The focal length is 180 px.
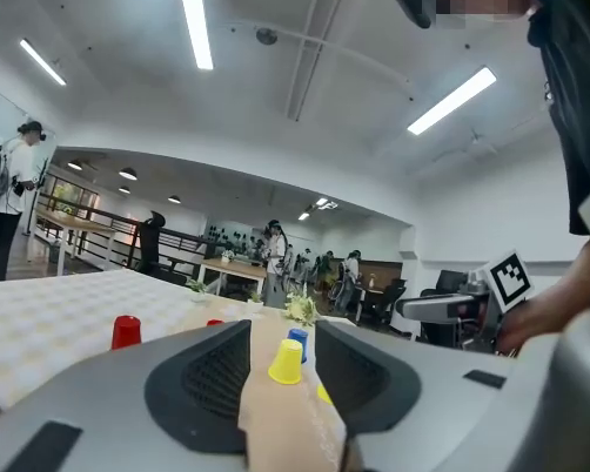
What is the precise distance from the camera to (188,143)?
2494 millimetres

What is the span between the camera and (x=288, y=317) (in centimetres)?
74.0

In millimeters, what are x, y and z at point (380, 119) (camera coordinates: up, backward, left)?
(1897, -2467, -1404)

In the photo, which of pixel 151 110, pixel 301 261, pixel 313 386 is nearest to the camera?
pixel 313 386

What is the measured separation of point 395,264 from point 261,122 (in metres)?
3.914

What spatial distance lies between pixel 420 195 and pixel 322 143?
7.348ft

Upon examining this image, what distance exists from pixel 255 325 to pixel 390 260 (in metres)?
3.979

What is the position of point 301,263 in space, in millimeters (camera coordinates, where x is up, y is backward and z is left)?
(-819, -5222, -196)

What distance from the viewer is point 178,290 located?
67.8 centimetres

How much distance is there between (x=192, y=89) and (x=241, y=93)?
977mm

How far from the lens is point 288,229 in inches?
205.80

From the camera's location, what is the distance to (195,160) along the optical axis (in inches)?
98.08

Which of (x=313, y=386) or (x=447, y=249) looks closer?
(x=313, y=386)

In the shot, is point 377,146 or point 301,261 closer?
point 377,146

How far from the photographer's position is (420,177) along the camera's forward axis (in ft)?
10.636

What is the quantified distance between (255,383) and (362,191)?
125.68 inches

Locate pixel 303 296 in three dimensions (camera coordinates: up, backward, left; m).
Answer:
(-0.258, -0.735, -0.039)

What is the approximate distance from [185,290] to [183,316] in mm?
282

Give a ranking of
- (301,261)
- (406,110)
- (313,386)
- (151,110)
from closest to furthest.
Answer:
(313,386)
(406,110)
(151,110)
(301,261)

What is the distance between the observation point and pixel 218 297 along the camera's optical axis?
762 mm

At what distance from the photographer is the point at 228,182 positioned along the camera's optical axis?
4.909 metres

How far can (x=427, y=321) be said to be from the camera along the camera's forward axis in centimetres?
19.6

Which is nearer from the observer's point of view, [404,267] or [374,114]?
[374,114]
